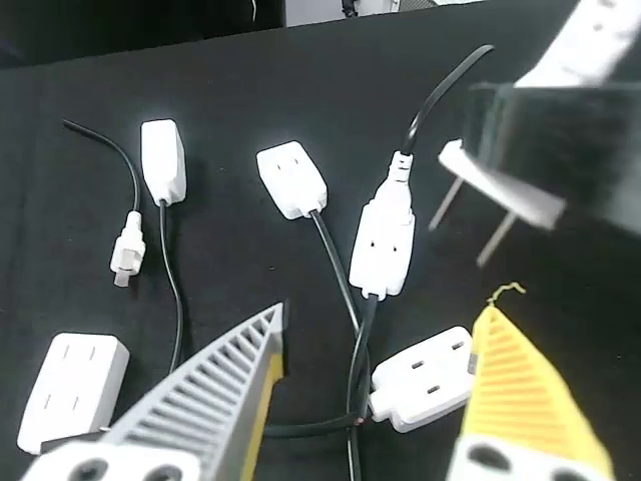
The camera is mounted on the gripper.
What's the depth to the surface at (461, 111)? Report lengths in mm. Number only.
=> 350
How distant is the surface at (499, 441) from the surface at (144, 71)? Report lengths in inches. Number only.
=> 14.8
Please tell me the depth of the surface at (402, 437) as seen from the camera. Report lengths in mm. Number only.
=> 205
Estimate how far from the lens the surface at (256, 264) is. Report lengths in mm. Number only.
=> 259
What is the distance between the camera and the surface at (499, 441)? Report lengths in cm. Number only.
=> 7.5
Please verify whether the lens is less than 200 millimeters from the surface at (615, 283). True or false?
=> False
